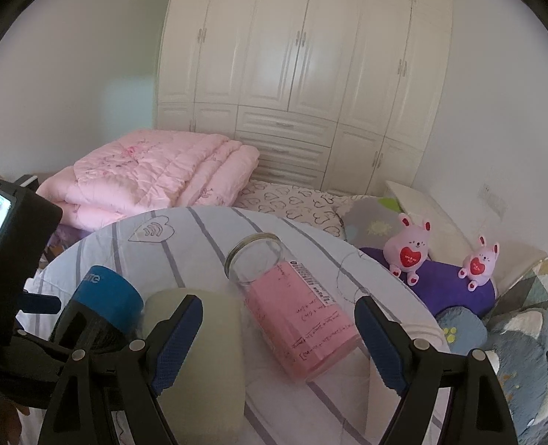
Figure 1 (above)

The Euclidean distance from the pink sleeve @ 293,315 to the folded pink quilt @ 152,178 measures 83.3 cm.
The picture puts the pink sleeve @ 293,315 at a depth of 15.3 cm.
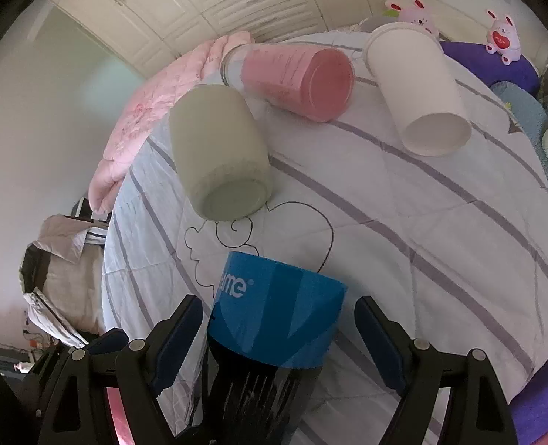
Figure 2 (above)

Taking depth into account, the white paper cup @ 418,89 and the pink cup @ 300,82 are 8.1 cm apart.
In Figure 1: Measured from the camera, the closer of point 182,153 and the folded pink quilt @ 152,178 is the folded pink quilt @ 152,178.
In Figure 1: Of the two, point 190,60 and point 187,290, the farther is point 190,60.
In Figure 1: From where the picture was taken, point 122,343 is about 13.2 cm away.
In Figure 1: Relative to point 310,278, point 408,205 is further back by 95.7 cm.
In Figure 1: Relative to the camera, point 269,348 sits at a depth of 18.0 cm.
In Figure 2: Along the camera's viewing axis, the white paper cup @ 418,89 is 9.9 cm out.
